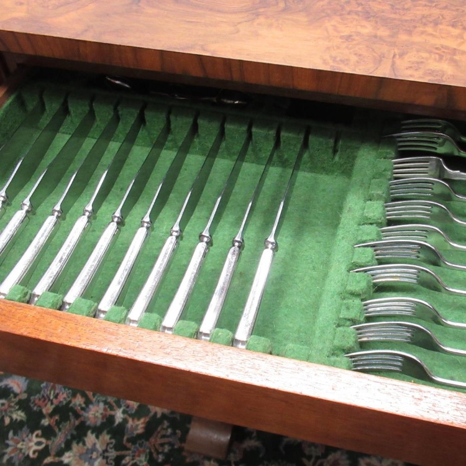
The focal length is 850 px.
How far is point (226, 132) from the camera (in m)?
0.782
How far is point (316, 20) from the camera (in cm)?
70.2
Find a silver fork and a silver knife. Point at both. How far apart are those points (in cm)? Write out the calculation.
Silver fork: at (427, 376), depth ≈ 64.6 cm
Silver knife: at (266, 261), depth ≈ 70.3 cm
Gap in the image plane ≈ 15.2 cm
Depth gap = 70.3 - 64.6 = 5.7 cm
Straight-line distance = sqrt(gap in the image plane^2 + depth gap^2) = sqrt(15.2^2 + 5.7^2) = 16.2 cm
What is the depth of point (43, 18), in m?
0.704
